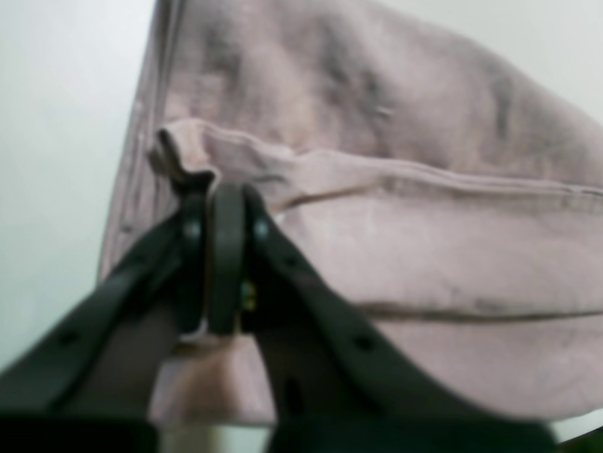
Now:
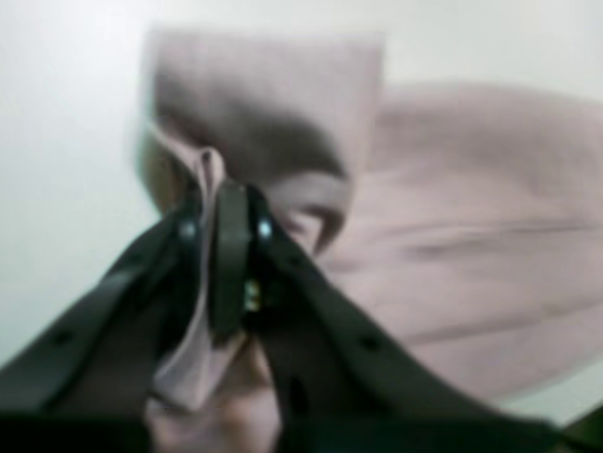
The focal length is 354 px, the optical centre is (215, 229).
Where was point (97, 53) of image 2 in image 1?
out of view
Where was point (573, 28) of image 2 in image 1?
out of view
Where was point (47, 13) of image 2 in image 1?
out of view
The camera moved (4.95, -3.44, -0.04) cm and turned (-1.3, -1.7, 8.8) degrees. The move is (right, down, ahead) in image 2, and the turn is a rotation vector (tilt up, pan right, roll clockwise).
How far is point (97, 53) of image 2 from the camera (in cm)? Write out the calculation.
Match in image 1: out of view, so can't triangulate
Depth by eye ≈ 12.8 cm
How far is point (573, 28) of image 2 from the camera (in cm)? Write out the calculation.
Match in image 1: out of view, so can't triangulate
Depth by eye ≈ 19.5 cm
